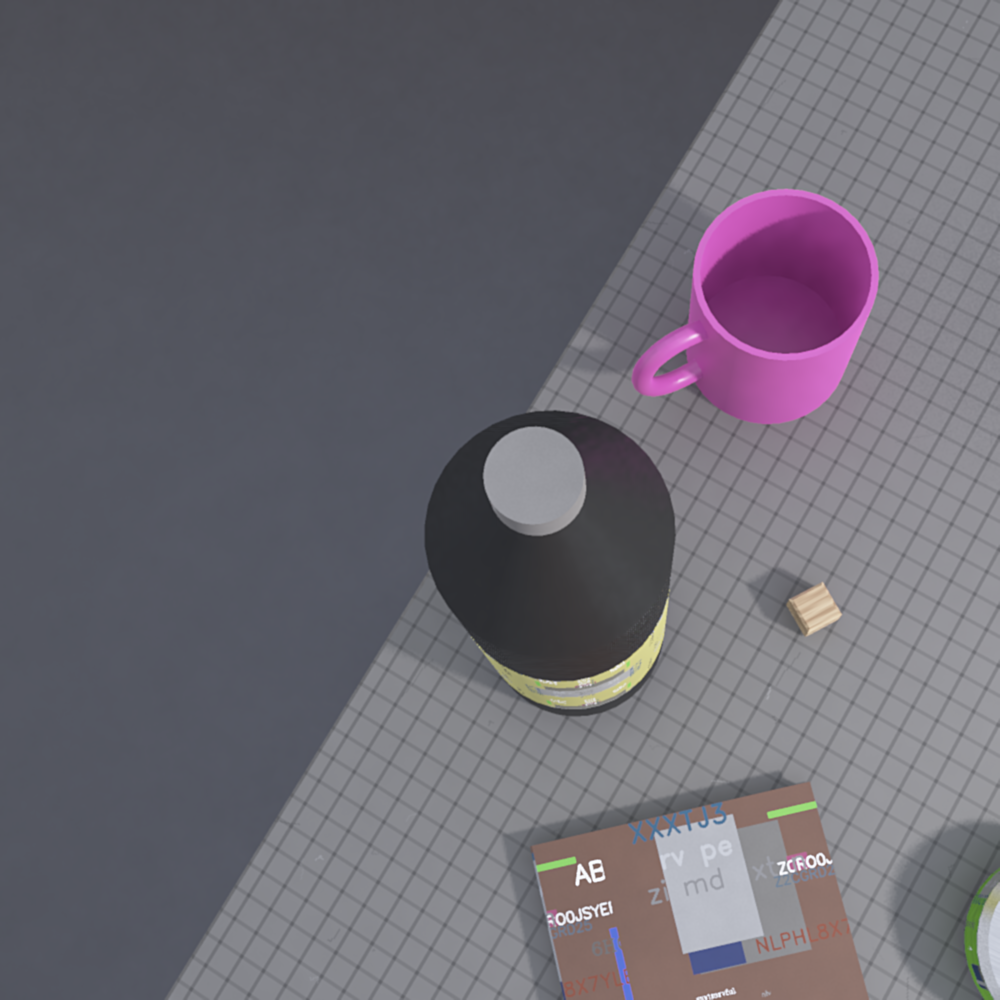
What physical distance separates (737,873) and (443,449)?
1.002 meters

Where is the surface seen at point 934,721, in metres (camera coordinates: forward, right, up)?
(0.711, 0.211, -0.107)

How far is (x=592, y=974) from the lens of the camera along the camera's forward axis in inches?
27.06

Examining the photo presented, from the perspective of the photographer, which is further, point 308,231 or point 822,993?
point 308,231

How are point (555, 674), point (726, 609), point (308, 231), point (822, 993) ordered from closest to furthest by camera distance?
1. point (555, 674)
2. point (822, 993)
3. point (726, 609)
4. point (308, 231)

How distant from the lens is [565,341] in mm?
1667

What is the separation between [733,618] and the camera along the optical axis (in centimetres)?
73.1

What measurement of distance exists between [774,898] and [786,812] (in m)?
0.040

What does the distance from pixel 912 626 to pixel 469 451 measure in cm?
31.3

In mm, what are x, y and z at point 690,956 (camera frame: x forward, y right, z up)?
(685, 89, -213)

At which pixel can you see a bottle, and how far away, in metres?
[556,557], 0.463 metres

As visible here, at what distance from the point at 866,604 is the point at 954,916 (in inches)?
5.99

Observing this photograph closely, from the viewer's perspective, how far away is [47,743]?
1614mm

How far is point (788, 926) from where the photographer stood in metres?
0.684

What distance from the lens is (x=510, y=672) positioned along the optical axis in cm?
59.3

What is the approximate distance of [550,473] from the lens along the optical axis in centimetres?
43.6

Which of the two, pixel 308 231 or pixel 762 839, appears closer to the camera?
pixel 762 839

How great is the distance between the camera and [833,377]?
2.337ft

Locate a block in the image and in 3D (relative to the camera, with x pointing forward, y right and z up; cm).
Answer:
[813, 609], at (71.1, 15.2, -5.3)
